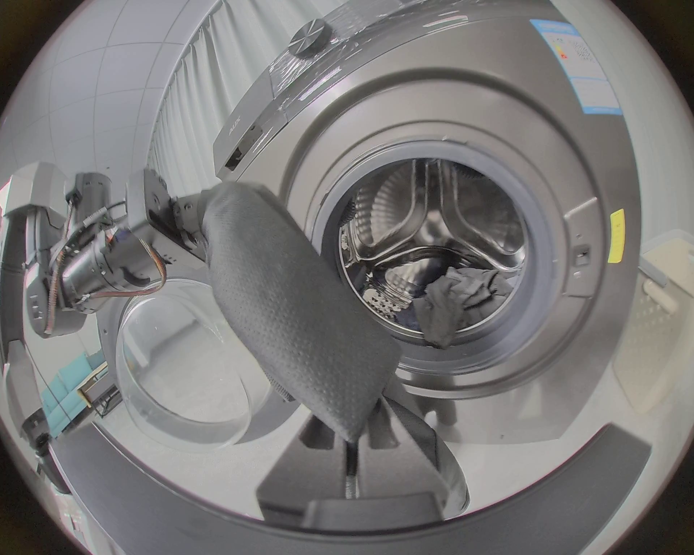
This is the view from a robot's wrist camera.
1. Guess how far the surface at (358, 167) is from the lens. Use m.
0.194 m
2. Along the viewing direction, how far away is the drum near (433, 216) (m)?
0.433 m
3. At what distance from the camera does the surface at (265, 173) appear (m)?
0.256 m
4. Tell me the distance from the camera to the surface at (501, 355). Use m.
0.202 m
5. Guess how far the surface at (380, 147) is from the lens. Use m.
0.174 m
